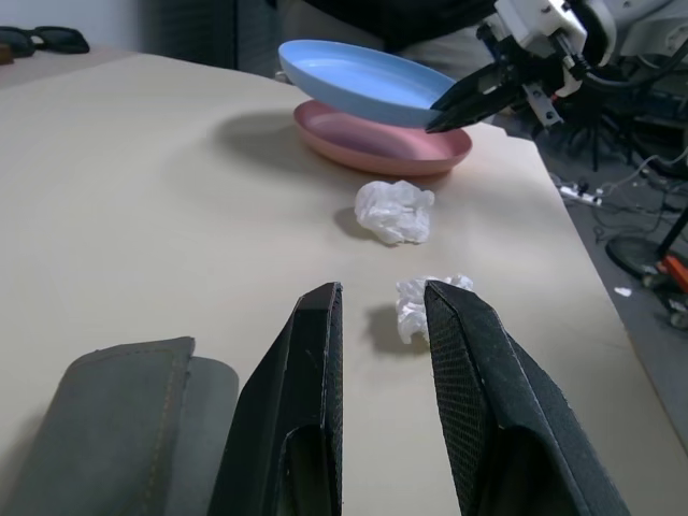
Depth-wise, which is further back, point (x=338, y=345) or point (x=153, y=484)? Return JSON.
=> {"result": "point (x=153, y=484)"}
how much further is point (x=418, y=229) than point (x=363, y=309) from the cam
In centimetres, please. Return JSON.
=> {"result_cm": 6.8}
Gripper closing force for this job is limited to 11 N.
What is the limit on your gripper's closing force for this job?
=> 11 N
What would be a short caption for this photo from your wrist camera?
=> Tidying up a tabletop
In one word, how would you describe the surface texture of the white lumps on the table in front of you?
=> Crumpled
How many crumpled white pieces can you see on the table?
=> There are two of them.
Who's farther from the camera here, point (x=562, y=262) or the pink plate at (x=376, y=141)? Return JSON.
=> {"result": "pink plate at (x=376, y=141)"}
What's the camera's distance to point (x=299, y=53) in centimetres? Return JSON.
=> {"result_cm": 42.0}
